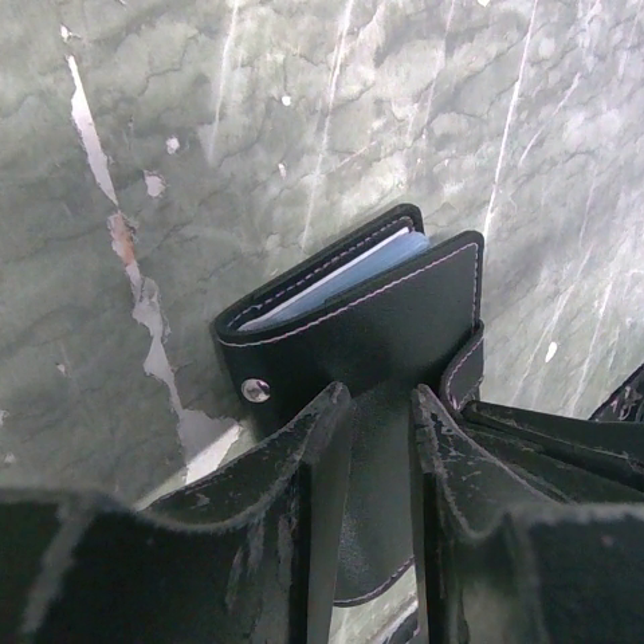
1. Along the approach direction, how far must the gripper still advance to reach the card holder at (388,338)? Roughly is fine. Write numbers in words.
Fifteen millimetres.
